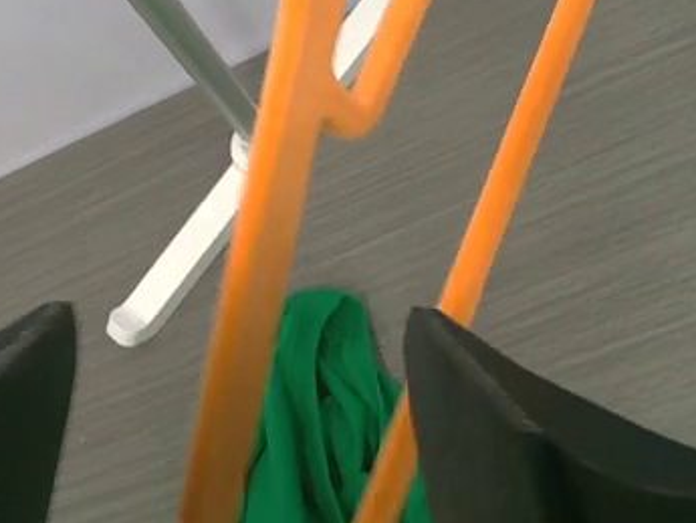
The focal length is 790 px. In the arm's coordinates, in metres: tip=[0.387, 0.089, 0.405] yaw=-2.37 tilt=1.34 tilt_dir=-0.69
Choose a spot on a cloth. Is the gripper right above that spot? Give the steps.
Cloth: pixel (331, 396)
Spot straight below the gripper: (514, 516)
Gap right in the image ≈ -0.103 m
Gap up in the image ≈ 0.078 m
Image right, in the arm's axes = (cos(yaw), sin(yaw)) = (cos(-2.37), sin(-2.37)) = (-0.717, -0.697)
Image up, in the arm's axes = (-sin(yaw), cos(yaw)) = (0.697, -0.717)
Move = gap right · image right + gap up · image up = -0.103 · (-0.717, -0.697) + 0.078 · (0.697, -0.717) = (0.128, 0.016) m
Goal = tip + move = (0.387, 0.089) + (0.128, 0.016) = (0.515, 0.105) m
Distance to move = √(0.128² + 0.016²) = 0.129 m
Lined up (within 0.02 m)? 0.129 ≥ 0.02, so no
